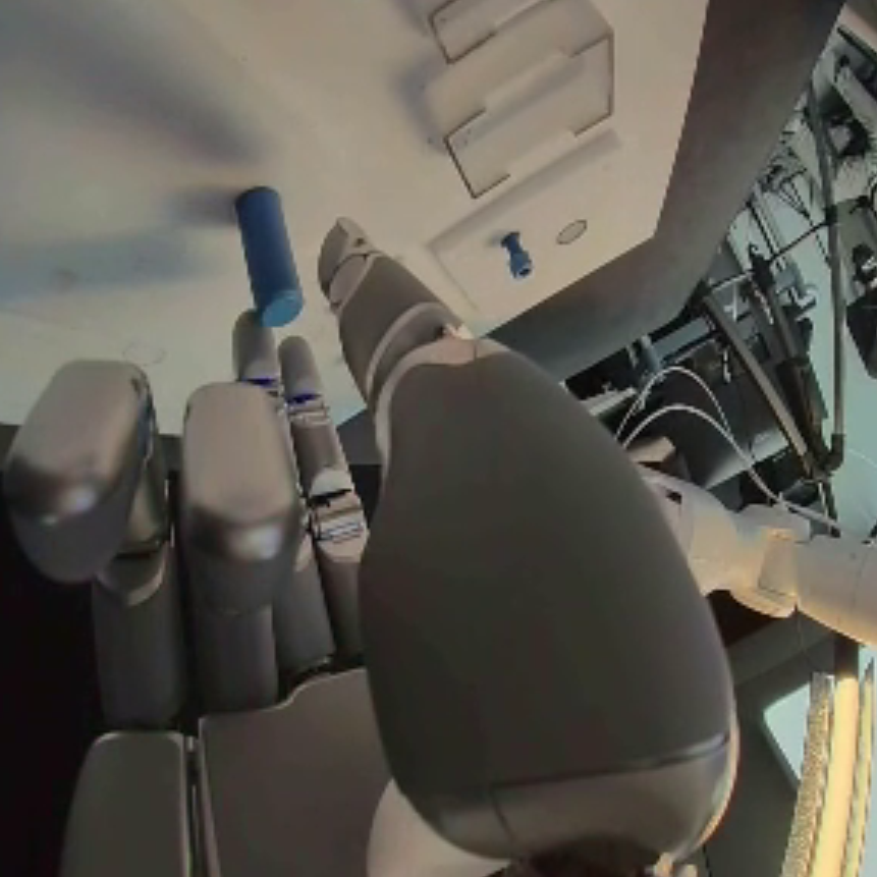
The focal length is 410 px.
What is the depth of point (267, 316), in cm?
12.1
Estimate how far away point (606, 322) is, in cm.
50.2
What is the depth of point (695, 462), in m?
1.35
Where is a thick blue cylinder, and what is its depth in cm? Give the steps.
Position in the image: (264, 227)
Edges: (257, 191), (283, 326)
Size in the image = sqrt((283 - 257)^2 + (326 - 191)^2) = 137 px
Actual size ≈ 4.0 cm
Depth = focal length * actual size / size in the image = 410 * 4.0 / 137 = 12.0 cm
